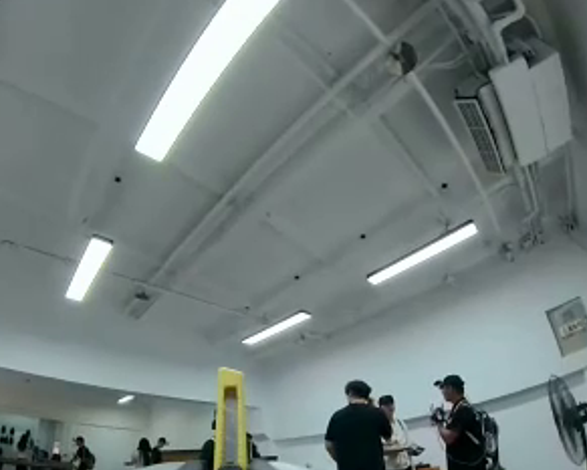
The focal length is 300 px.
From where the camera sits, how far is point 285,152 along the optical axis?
112.78 inches

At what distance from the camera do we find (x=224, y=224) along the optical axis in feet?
10.90

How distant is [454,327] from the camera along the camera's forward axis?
13.095 ft

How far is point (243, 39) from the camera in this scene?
1446mm

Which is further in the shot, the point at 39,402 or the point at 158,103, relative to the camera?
the point at 39,402

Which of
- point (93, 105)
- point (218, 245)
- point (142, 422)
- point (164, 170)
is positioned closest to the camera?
point (93, 105)

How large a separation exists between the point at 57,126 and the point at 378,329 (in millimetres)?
4952

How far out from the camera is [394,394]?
13.483 feet

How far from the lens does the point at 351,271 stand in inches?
172.47

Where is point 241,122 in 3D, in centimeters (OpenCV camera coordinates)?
(-42.6, -99.4, 264.3)

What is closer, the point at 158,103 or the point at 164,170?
the point at 158,103

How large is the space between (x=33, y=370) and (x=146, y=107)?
3.52 meters

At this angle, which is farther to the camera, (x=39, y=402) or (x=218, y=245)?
(x=39, y=402)

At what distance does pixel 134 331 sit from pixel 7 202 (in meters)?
2.73

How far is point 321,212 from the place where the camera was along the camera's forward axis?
11.465ft

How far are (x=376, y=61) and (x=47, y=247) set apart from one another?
414.8 centimetres

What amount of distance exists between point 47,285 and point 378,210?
4.62 metres

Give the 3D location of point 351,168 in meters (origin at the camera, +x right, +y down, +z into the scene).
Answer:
(0.578, -0.658, 3.104)

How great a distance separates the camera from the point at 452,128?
2.80 metres

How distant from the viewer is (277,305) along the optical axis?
4840 millimetres

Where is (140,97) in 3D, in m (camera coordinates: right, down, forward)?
(-1.194, -1.190, 2.290)

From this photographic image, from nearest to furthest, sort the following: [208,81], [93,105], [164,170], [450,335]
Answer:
[208,81] < [93,105] < [164,170] < [450,335]

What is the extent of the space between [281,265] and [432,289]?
2286 mm
